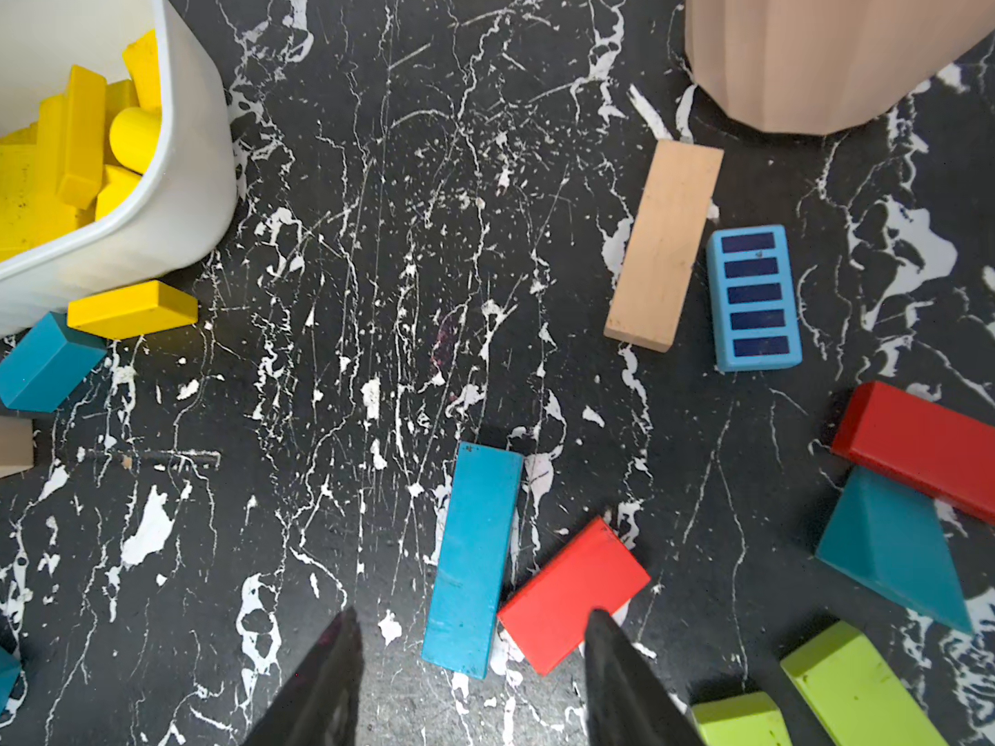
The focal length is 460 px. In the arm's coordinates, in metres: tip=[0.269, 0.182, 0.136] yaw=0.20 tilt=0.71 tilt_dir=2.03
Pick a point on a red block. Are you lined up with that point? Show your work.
Red block: at (568, 593)
Where the gripper would land, going straight down: (534, 548)
Gap right in the picture ≈ 0.014 m
Gap up in the picture ≈ -0.014 m
Picture right, in the arm's axes = (cos(yaw), sin(yaw)) = (cos(0.20), sin(0.20)) = (0.980, 0.199)
Picture up, in the arm's axes = (-sin(yaw), cos(yaw)) = (-0.199, 0.980)
Move = gap right × picture right + gap up × picture up = 0.014 × (0.980, 0.199) + (-0.014) × (-0.199, 0.980) = (0.017, -0.011) m
New position = tip + move = (0.269, 0.182) + (0.017, -0.011) = (0.286, 0.171) m
Distance to move = √(0.017² + (-0.011)²) = 0.02025 m
Lined up (within 0.02 m)? 0.02025 ≥ 0.02, so no
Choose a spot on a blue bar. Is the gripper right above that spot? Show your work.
Blue bar: at (472, 558)
Where the gripper would land, going straight down: (534, 548)
Gap right in the picture ≈ -0.026 m
Gap up in the picture ≈ -0.003 m
Picture right, in the arm's axes = (cos(yaw), sin(yaw)) = (cos(0.20), sin(0.20)) = (0.980, 0.199)
Picture up, in the arm's axes = (-sin(yaw), cos(yaw)) = (-0.199, 0.980)
Move = gap right × picture right + gap up × picture up = -0.026 × (0.980, 0.199) + (-0.003) × (-0.199, 0.980) = (-0.025, -0.008) m
New position = tip + move = (0.269, 0.182) + (-0.025, -0.008) = (0.244, 0.174) m
Distance to move = √((-0.025)² + (-0.008)²) = 0.026 m
Lined up (within 0.02 m)? 0.026 ≥ 0.02, so no
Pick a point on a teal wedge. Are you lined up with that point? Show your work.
Teal wedge: at (891, 552)
Where the gripper would land, going straight down: (534, 548)
Gap right in the picture ≈ 0.127 m
Gap up in the picture ≈ 0.006 m
Picture right, in the arm's axes = (cos(yaw), sin(yaw)) = (cos(0.20), sin(0.20)) = (0.980, 0.199)
Picture up, in the arm's axes = (-sin(yaw), cos(yaw)) = (-0.199, 0.980)
Move = gap right × picture right + gap up × picture up = 0.127 × (0.980, 0.199) + 0.006 × (-0.199, 0.980) = (0.123, 0.031) m
New position = tip + move = (0.269, 0.182) + (0.123, 0.031) = (0.392, 0.213) m
Distance to move = √(0.123² + 0.031²) = 0.127 m
Lined up (within 0.02 m)? 0.127 ≥ 0.02, so no
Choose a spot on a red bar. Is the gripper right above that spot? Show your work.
Red bar: at (946, 453)
Where the gripper would land, going straight down: (534, 548)
Gap right in the picture ≈ 0.156 m
Gap up in the picture ≈ 0.039 m
Picture right, in the arm's axes = (cos(yaw), sin(yaw)) = (cos(0.20), sin(0.20)) = (0.980, 0.199)
Picture up, in the arm's axes = (-sin(yaw), cos(yaw)) = (-0.199, 0.980)
Move = gap right × picture right + gap up × picture up = 0.156 × (0.980, 0.199) + 0.039 × (-0.199, 0.980) = (0.145, 0.069) m
New position = tip + move = (0.269, 0.182) + (0.145, 0.069) = (0.414, 0.251) m
Distance to move = √(0.145² + 0.069²) = 0.161 m
Lined up (within 0.02 m)? 0.161 ≥ 0.02, so no
